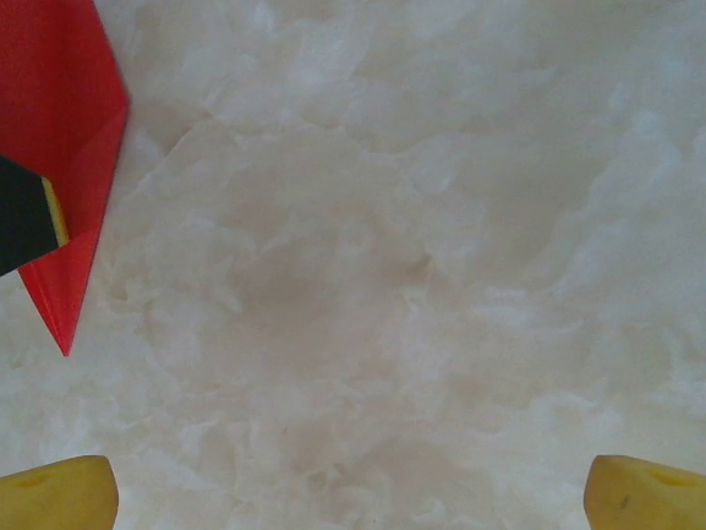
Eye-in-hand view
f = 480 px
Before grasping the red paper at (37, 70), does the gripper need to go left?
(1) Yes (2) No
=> (1) Yes
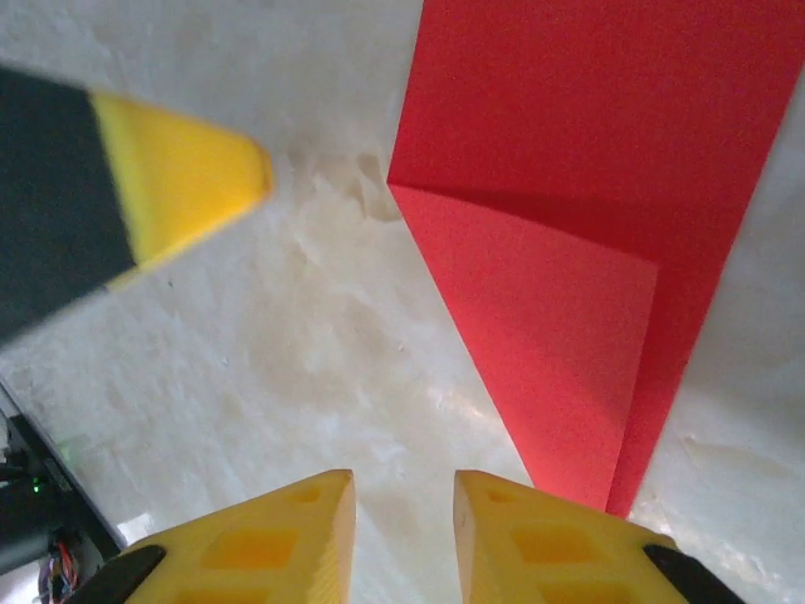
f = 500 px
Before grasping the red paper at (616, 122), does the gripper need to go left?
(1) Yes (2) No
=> (2) No
